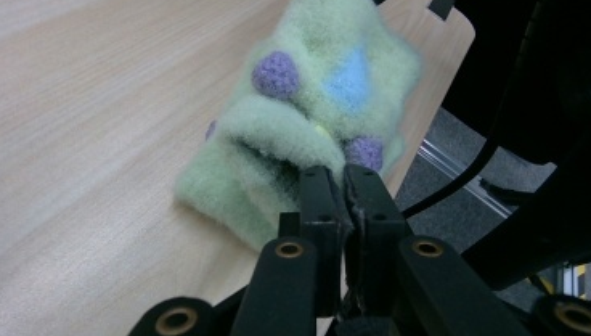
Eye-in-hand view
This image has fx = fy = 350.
Point x=236, y=155 is at a depth of 0.118 m.
The green toy at x=321, y=105 sits 0.138 m from the camera.
A string stretched from point x=423, y=176 to point x=154, y=200 would measure 1.058 m.
With point x=281, y=193 set to zero depth, point x=392, y=18 sits at 0.162 m.
From where the picture was taken, point x=148, y=36 is about 0.188 m away.
Relative to the camera, point x=423, y=176 sits at a depth of 1.096 m.
The estimated depth of point x=154, y=200 from the camera is 0.145 m.
